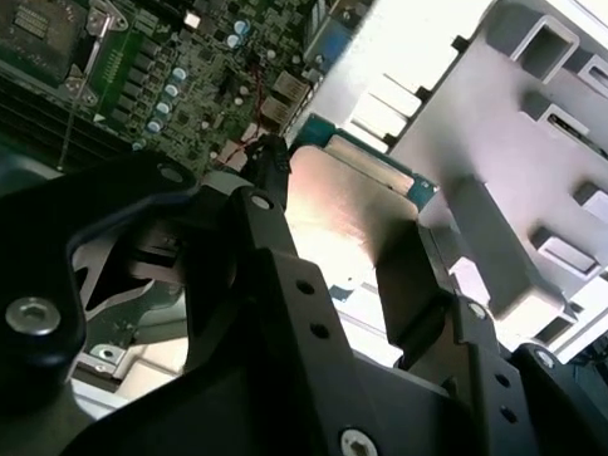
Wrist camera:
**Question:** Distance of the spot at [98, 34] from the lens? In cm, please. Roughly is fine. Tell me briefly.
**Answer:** The range from the camera to the spot at [98, 34] is 31 centimeters.

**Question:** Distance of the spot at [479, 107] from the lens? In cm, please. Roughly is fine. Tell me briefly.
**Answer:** The range from the camera to the spot at [479, 107] is 35 centimeters.

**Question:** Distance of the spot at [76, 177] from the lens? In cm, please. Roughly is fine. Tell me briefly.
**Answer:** The range from the camera to the spot at [76, 177] is 9 centimeters.

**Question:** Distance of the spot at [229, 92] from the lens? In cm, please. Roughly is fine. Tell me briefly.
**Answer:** The range from the camera to the spot at [229, 92] is 33 centimeters.

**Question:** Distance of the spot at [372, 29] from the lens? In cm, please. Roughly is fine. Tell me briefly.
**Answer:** The range from the camera to the spot at [372, 29] is 17 centimeters.

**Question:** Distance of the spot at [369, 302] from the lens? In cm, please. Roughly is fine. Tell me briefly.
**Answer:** The range from the camera to the spot at [369, 302] is 45 centimeters.

